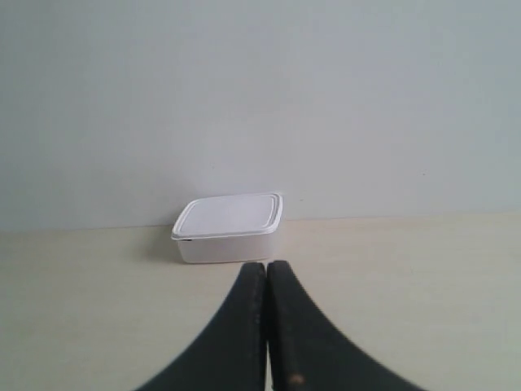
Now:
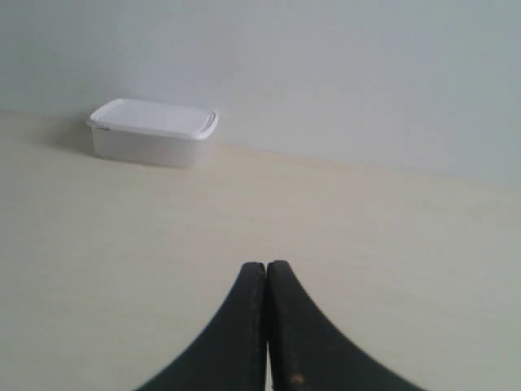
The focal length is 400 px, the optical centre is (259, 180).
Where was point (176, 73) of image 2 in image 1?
[236, 169]
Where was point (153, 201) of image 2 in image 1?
hidden
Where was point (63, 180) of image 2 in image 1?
[164, 297]
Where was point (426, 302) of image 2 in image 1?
out of view
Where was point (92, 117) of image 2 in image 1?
[174, 230]
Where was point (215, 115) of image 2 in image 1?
[279, 198]
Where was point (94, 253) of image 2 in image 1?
hidden
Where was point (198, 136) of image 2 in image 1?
[268, 230]
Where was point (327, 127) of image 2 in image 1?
[389, 186]
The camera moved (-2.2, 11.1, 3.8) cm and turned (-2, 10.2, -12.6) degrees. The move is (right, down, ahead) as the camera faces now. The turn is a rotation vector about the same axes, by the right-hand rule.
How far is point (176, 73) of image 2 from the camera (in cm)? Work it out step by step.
Match in image 1: (236, 169)
Lens distortion: small
Corrected for the turn = (236, 169) rotated by (2, -10.2, 12.6) degrees = (168, 142)
Disparity in y = 142 - 73 = 69 px
Pixels from centre = 142 - 180 = -38 px
Depth = (focal length * move down - pixels from centre * move ahead) / disparity = (400 * 11.1 - (-38) * 3.8) / 69 = (4440 - (-144.4)) / 69 = 4584.4 / 69 = 66.4 cm
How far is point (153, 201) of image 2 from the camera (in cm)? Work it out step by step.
Match in image 1: hidden, so can't triangulate
Depth by eye: about 52.7 cm
